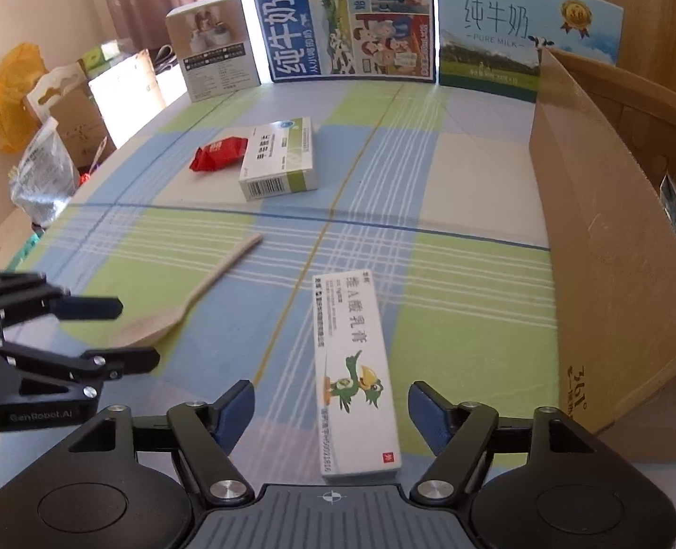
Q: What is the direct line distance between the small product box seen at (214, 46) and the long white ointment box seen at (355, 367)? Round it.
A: 58 centimeters
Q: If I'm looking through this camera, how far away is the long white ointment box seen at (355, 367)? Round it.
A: 18 centimeters
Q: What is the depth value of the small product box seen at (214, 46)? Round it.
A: 48 centimeters
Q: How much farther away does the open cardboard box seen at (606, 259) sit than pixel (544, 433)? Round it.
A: 7 centimeters
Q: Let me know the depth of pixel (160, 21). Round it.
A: 124 centimeters
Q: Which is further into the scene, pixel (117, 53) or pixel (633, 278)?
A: pixel (117, 53)
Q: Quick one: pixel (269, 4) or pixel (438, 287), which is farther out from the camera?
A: pixel (269, 4)
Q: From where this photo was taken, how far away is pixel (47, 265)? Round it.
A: 32 centimeters
